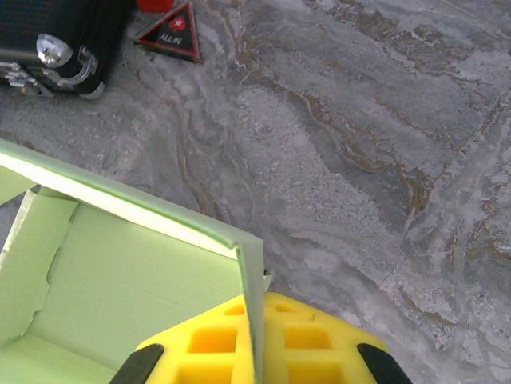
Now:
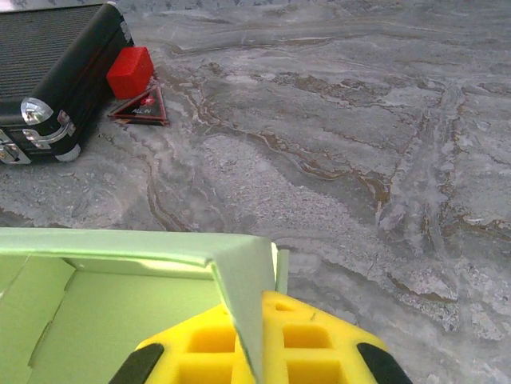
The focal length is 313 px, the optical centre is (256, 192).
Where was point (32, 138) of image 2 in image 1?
[53, 78]
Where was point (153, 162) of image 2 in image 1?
[183, 112]
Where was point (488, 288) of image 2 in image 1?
[489, 318]
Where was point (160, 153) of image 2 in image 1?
[190, 101]
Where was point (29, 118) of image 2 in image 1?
[47, 59]
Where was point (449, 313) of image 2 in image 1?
[445, 334]
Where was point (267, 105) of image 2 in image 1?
[317, 51]
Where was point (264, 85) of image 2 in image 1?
[318, 17]
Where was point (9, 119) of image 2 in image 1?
[26, 57]
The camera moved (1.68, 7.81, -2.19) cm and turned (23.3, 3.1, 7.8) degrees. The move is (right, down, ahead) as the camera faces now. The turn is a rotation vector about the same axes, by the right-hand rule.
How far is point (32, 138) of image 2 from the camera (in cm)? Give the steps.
Same point in image 1: (53, 78)
Lens distortion: small
Corrected for the turn = (53, 78) rotated by (-23.3, -3.1, -7.8) degrees = (33, 237)
Shift in y = 237 - 138 = 99 px
Pixels from centre = 237 - 192 = 45 px
Depth = (focal length * move down - pixels from centre * move ahead) / shift = (313 * 7.81 - 45 * (-2.19)) / 99 = (2444.53 - (-98.55)) / 99 = 2543.08 / 99 = 25.7 cm
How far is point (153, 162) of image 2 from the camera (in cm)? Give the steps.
Same point in image 1: (183, 112)
Lens distortion: small
Corrected for the turn = (183, 112) rotated by (-23.3, -3.1, -7.8) degrees = (164, 253)
Shift in y = 253 - 162 = 91 px
Pixels from centre = 253 - 192 = 61 px
Depth = (focal length * move down - pixels from centre * move ahead) / shift = (313 * 7.81 - 61 * (-2.19)) / 91 = (2444.53 - (-133.59)) / 91 = 2578.12 / 91 = 28.3 cm
